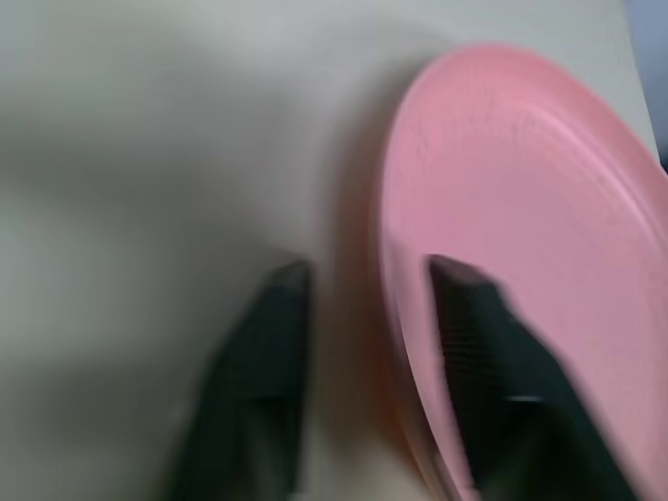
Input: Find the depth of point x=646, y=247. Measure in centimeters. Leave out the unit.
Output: 19.9
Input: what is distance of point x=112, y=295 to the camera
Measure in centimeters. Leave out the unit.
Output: 8.4
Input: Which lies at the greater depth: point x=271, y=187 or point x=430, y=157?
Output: point x=430, y=157
